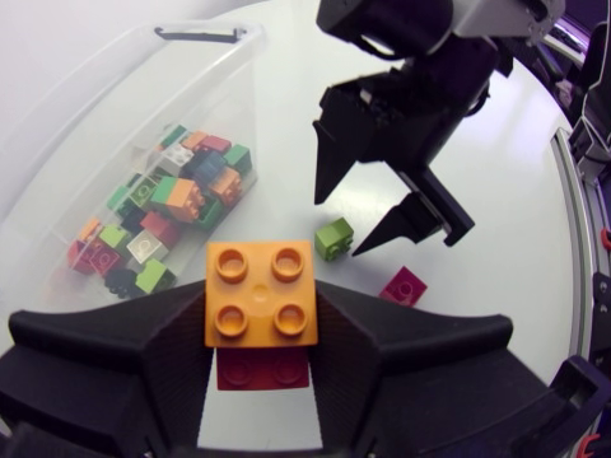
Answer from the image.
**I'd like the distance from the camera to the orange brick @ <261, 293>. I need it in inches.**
3 in.

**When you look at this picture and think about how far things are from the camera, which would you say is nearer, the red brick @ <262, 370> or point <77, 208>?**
The red brick @ <262, 370>.

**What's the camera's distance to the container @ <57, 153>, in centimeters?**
21 cm.

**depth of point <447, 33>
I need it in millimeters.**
128 mm.

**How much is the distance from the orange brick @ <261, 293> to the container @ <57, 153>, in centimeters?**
28 cm.

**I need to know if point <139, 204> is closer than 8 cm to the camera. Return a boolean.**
False

